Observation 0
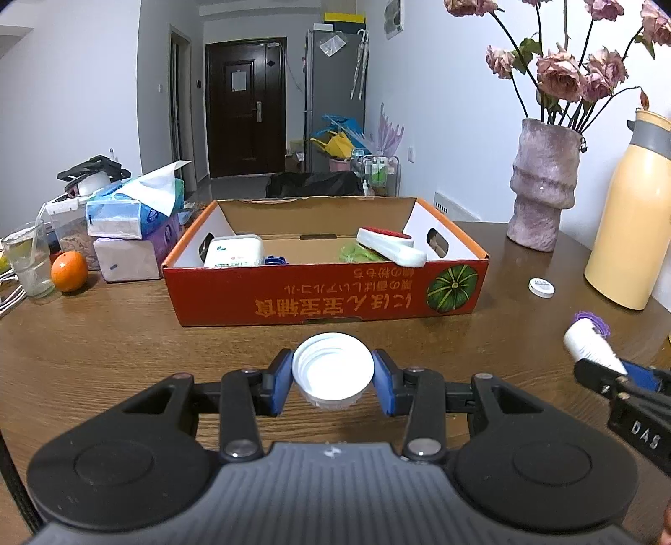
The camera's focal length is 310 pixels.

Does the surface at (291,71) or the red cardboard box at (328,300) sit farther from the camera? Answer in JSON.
{"estimate": "surface at (291,71)"}
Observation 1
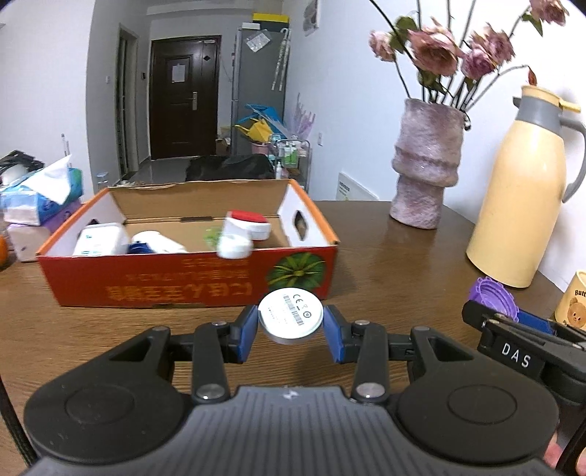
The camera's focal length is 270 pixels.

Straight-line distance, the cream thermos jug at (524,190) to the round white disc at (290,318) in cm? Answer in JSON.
{"estimate_cm": 37.2}
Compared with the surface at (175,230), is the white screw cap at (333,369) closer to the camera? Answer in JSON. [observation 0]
{"estimate": true}
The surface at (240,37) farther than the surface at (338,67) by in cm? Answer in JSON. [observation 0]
{"estimate_cm": 88.9}
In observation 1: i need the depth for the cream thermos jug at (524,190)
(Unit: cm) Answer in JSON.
{"estimate_cm": 27.6}
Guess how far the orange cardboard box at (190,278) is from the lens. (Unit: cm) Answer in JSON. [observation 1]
{"estimate_cm": 24.4}
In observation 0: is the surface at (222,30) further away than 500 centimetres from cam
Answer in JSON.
{"estimate": false}
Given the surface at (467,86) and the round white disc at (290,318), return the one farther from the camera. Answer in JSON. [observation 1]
{"estimate": "surface at (467,86)"}
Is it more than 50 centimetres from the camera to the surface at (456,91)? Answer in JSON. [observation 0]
{"estimate": true}
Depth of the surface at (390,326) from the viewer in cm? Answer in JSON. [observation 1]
{"estimate_cm": 26.3}
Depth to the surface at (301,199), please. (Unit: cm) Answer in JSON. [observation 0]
{"estimate_cm": 46.9}
